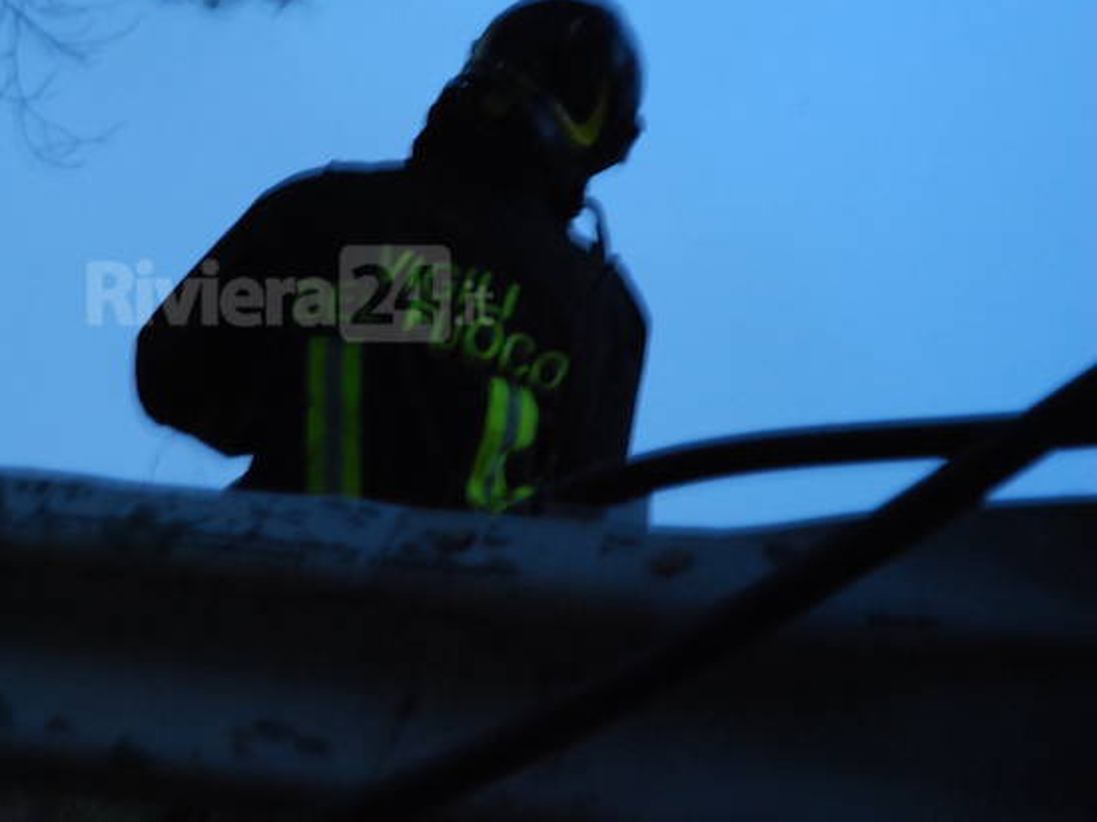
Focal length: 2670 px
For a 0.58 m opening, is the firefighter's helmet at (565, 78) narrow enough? yes
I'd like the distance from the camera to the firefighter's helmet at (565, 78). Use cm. 383.1 cm
